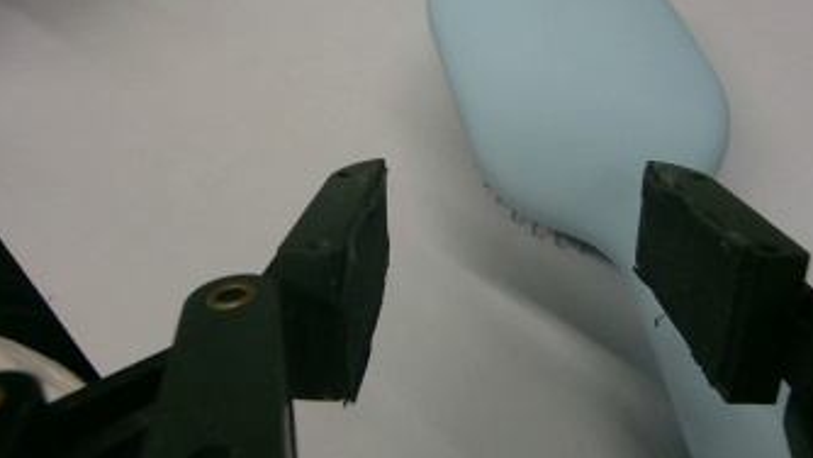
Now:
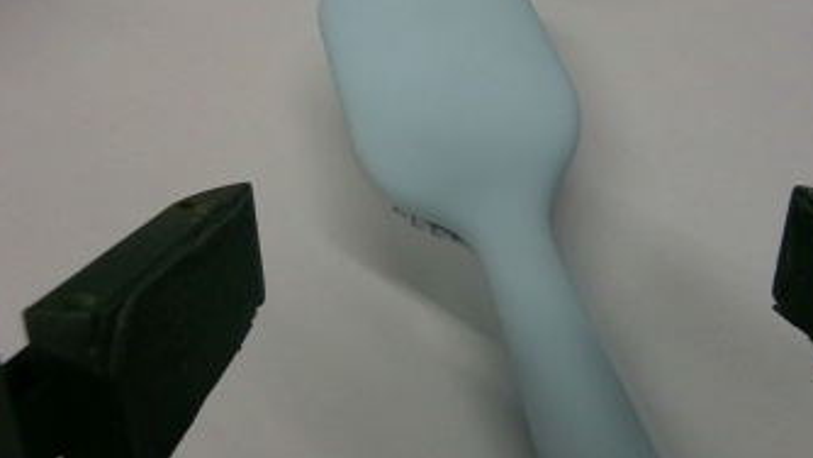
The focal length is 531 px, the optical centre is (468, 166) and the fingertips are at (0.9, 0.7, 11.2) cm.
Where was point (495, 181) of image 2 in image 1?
[636, 185]
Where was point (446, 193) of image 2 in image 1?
[577, 196]
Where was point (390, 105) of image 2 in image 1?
[513, 102]
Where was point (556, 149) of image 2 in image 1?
[705, 149]
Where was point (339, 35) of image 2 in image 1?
[452, 29]
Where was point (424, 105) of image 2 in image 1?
[550, 101]
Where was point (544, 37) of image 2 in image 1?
[680, 23]
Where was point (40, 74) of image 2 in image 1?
[144, 80]
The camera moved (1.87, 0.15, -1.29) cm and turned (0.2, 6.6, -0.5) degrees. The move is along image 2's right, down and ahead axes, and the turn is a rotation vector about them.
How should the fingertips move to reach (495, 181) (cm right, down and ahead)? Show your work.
Match in image 1: (636, 185)
Lens distortion: small
With the camera's turn undone = (636, 185) rotated by (-0.2, -6.6, 0.5) degrees = (571, 187)
Disparity in x = 571 − 495 = 76 px
Pixels from centre = 571 − 468 = 103 px
Depth = (focal length × move right − pixels from centre × move ahead) / disparity = (531 × 1.87 − 103 × (-1.29)) / 76 = (992.97 − (-132.87)) / 76 = 1125.84 / 76 = 14.8 cm
Right of the camera = (x − centre x) × depth / focal length = (495 − 468) × 14.8 / 531 = 0.8 cm
Down from the camera = (y − centre y) × depth / focal length = (181 − 166) × 14.8 / 531 = 0.4 cm
From the fingertips = (right, down, depth) − fingertips = (0.8, 0.4, 14.8) − (0.9, 0.7, 11.2) = (-0.1, -0.3, 3.6) cm
Between the fingers? no
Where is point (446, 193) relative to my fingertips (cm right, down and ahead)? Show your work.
Match in image 1: (577, 196)
Lens distortion: small
With the camera's turn undone = (577, 196) rotated by (-0.2, -6.6, 0.5) degrees = (514, 198)
Disparity in x = 514 − 446 = 68 px
Pixels from centre = 514 − 468 = 46 px
Depth = (focal length × move right − pixels from centre × move ahead) / disparity = (531 × 1.87 − 46 × (-1.29)) / 68 = (992.97 − (-59.34)) / 68 = 1052.31 / 68 = 15.5 cm
Right of the camera = (x − centre x) × depth / focal length = (446 − 468) × 15.5 / 531 = -0.6 cm
Down from the camera = (y − centre y) × depth / focal length = (193 − 166) × 15.5 / 531 = 0.8 cm
From the fingertips = (right, down, depth) − fingertips = (-0.6, 0.8, 15.5) − (0.9, 0.7, 11.2) = (-1.5, 0.1, 4.3) cm
Between the fingers? no
